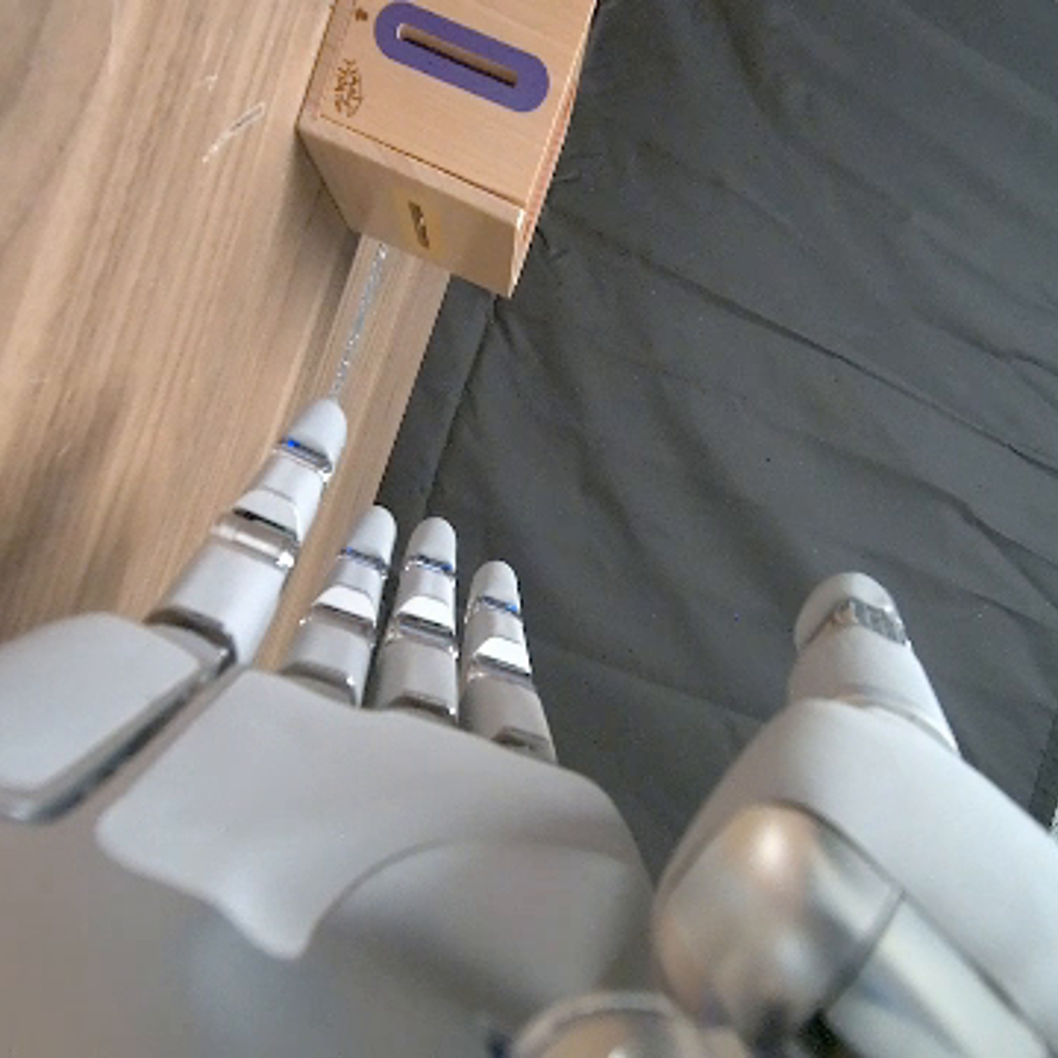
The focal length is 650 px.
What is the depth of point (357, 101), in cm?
23.8
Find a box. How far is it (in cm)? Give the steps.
Pixel: (445, 77)
Opposite edges: (316, 74), (557, 150)
Size in the image = sqrt((557 - 316)**2 + (150 - 74)**2) = 253 px
Real size ~ 9.1 cm
Distance from the camera = focal length * real size / size in the image = 650 * 9.1 / 253 = 23.4 cm
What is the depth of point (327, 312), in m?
0.34
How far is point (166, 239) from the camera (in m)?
0.19
